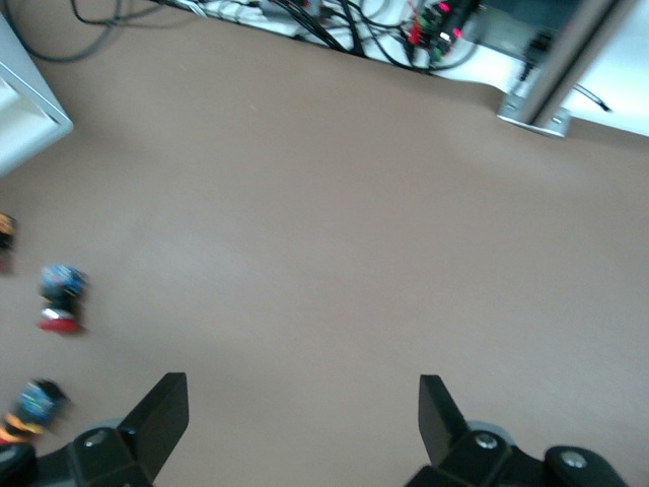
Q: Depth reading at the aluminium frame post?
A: 42.4 centimeters
